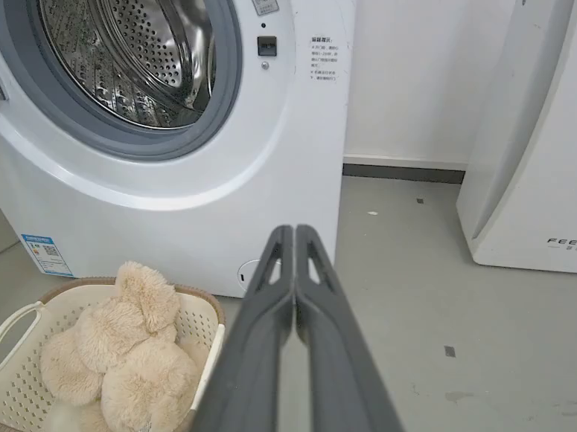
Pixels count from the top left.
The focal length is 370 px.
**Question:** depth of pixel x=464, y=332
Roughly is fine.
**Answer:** approx. 0.67 m

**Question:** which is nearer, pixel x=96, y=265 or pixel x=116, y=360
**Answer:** pixel x=116, y=360

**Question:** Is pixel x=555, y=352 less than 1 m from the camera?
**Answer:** yes

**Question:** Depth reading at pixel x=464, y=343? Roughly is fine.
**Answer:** approx. 0.65 m

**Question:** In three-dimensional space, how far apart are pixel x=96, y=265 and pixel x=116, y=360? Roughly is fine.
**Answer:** approx. 0.27 m

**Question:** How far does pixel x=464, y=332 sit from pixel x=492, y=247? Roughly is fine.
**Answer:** approx. 0.19 m

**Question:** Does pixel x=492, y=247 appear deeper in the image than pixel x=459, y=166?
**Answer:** no

